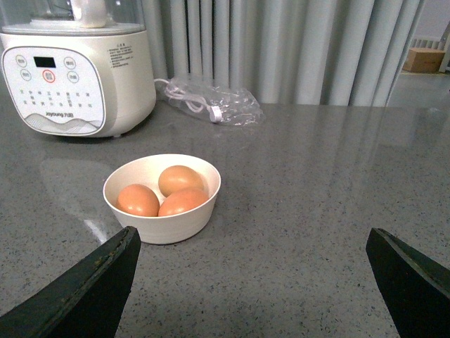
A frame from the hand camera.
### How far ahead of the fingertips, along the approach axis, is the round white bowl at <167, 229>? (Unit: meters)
~0.118 meters

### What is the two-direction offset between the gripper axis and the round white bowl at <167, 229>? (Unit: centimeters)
6.1 centimeters left; 10.2 centimeters down

